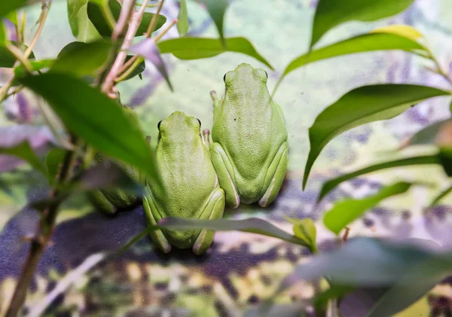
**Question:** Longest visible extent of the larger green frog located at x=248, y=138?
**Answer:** 2.9 inches.

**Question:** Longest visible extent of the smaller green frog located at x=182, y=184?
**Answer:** 2.7 inches.

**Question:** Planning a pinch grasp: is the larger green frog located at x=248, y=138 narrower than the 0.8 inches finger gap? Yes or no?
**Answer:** No.

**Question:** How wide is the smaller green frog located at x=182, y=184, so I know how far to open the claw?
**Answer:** 1.5 inches.

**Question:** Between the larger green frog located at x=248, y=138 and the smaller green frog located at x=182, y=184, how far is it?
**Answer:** 1.7 inches.

